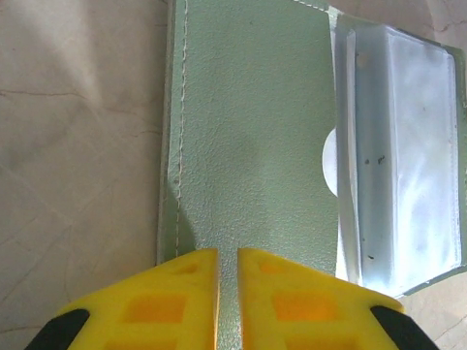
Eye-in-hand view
Does hugging the left side of the frame give less or more clearance from the half-moon notch seen at 330,165 than hugging the right side? Return JSON.

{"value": "more"}

Would the half-moon notch seen at 330,165 survive a crop that discards the right half of the image? Return JSON.

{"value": "no"}

